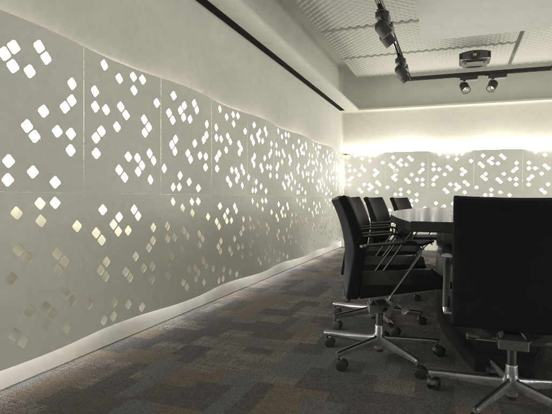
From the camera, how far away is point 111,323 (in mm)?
2356

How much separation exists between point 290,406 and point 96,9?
197 centimetres

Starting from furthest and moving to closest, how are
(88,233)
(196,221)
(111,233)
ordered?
(196,221) → (111,233) → (88,233)

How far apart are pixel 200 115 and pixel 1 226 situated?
1567 millimetres

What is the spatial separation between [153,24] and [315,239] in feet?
11.7

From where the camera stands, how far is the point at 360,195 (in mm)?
7049

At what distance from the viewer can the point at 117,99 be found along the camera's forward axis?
7.73 feet

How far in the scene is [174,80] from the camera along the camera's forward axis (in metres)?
2.92

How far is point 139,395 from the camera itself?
178 centimetres

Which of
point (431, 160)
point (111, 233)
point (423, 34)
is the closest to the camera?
point (111, 233)

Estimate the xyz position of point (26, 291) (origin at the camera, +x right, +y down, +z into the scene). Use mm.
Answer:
(-967, 327, 1854)

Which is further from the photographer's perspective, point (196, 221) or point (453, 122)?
point (453, 122)

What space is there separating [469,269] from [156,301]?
1.72 meters

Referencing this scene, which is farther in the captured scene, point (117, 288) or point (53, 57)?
point (117, 288)

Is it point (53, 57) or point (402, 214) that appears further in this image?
point (402, 214)

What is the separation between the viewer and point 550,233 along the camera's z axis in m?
1.51

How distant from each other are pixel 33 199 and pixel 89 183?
0.97 feet

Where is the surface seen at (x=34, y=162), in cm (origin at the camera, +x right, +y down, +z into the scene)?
(-96, -18, 190)

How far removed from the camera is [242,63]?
12.6 feet

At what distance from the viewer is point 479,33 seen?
13.4ft

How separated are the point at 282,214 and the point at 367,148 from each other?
2890 mm

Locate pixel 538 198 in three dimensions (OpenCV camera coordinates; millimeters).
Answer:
(822, -26, 1498)

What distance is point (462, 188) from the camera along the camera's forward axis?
6.57m
